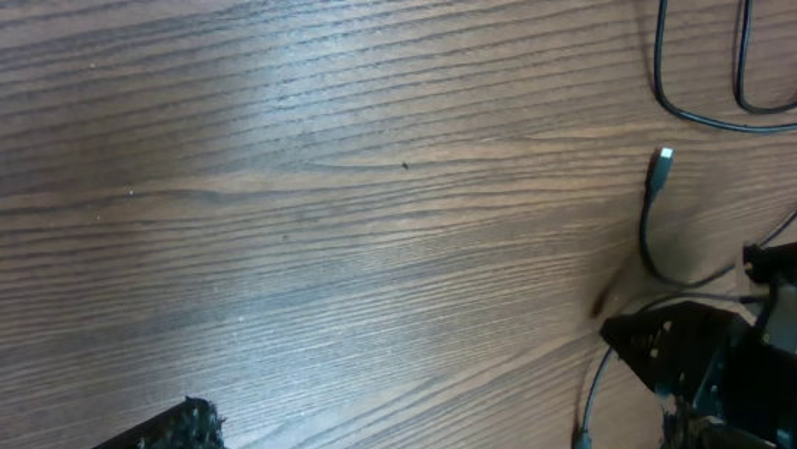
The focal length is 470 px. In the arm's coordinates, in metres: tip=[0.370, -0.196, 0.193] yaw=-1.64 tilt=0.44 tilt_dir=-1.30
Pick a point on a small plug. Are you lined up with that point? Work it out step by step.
Small plug: pixel (582, 448)
Going straight down, the gripper lands at: (305, 217)
Gap right in the image ≈ 0.227 m
Gap up in the image ≈ -0.235 m
Image right, in the arm's axes = (cos(yaw), sin(yaw)) = (cos(-1.64), sin(-1.64)) = (-0.069, -0.998)
Image up, in the arm's axes = (-sin(yaw), cos(yaw)) = (0.998, -0.069)
Move = gap right × image right + gap up × image up = 0.227 × (-0.069, -0.998) + (-0.235) × (0.998, -0.069) = (-0.250, -0.210) m
Target = tip + move = (0.370, -0.196) + (-0.250, -0.210) = (0.120, -0.406) m
Distance to move = √((-0.250)² + (-0.210)²) = 0.326 m
Lined up (within 0.02 m)? 0.326 ≥ 0.02, so no
